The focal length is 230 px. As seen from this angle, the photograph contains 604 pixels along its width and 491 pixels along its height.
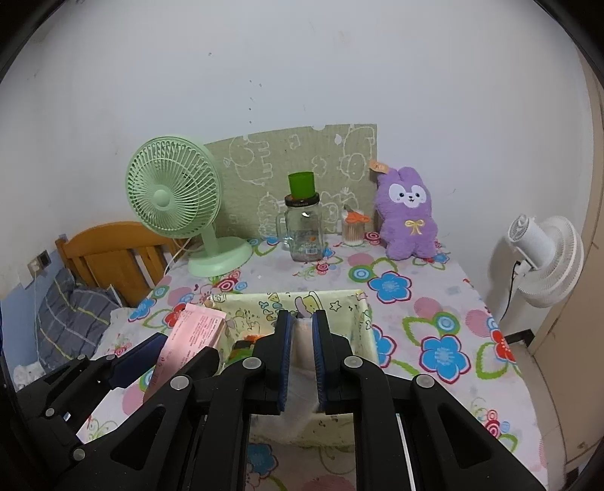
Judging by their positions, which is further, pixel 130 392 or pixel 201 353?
pixel 130 392

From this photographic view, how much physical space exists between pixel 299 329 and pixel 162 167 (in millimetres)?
377

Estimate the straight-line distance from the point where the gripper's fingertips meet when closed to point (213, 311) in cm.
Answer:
6.7

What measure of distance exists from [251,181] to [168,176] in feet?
0.851

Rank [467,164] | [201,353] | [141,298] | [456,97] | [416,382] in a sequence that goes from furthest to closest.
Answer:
1. [141,298]
2. [467,164]
3. [456,97]
4. [201,353]
5. [416,382]

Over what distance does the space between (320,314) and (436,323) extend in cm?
28.9

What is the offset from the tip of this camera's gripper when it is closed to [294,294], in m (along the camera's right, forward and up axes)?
(-0.008, 0.140, -0.004)

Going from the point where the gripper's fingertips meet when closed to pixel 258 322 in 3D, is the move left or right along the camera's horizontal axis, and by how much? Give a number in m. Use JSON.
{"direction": "left", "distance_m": 0.055}

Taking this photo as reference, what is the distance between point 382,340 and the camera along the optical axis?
0.999 ft

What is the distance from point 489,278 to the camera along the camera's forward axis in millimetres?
642

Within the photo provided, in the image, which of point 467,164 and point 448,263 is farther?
point 467,164

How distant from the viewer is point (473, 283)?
660mm

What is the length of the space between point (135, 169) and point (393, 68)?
23.98 inches

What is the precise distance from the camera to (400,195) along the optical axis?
1.515 ft

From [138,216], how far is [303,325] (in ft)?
1.536

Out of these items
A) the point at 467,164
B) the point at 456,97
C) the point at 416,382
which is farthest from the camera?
the point at 467,164

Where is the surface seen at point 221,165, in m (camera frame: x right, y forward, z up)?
(-0.209, 0.555, 0.245)

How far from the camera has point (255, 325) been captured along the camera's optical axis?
0.290m

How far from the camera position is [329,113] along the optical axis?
0.467 m

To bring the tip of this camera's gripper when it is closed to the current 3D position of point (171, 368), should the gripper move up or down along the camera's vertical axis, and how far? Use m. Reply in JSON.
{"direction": "down", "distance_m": 0.035}

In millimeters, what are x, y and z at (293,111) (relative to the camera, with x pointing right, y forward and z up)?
(-17, 471, 348)

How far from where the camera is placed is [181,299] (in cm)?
44.1

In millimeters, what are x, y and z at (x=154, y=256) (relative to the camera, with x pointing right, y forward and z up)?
(-498, 688, 9)

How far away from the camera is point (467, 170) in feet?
1.577

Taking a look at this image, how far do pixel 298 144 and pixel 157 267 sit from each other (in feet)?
2.028

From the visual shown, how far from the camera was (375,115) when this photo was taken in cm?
45.3

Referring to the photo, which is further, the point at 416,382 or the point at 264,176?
the point at 264,176
